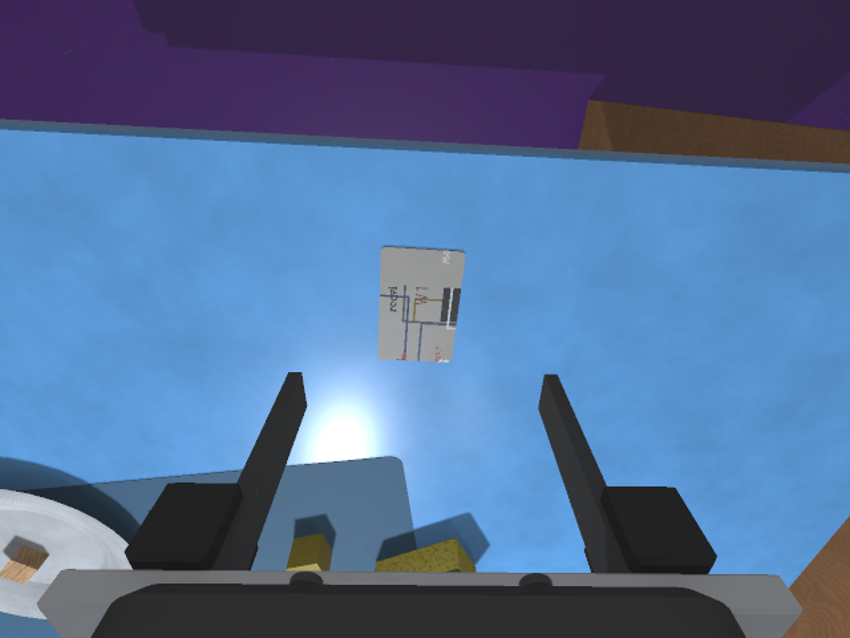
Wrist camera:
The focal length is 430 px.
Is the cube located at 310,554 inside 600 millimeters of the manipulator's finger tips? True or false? true
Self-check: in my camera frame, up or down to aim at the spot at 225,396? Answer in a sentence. To line up on the spot at 225,396, the camera view shows the gripper should go down.
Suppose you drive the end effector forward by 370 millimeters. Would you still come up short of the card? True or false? false
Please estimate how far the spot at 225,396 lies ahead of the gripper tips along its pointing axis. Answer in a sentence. Moving straight along its axis, the tool tip reaches the level of the spot at 225,396 after 155 millimeters.
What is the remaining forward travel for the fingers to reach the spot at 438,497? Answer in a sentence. Depth-wise, along the approach, the spot at 438,497 lies in front of the fingers by 161 millimeters.
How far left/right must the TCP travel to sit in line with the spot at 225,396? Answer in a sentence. The lateral move that lines the hand up with the spot at 225,396 is 151 millimeters to the left.
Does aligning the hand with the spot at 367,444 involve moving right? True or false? false
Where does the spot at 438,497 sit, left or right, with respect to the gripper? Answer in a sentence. With respect to the fingers, the spot at 438,497 is located on the right.
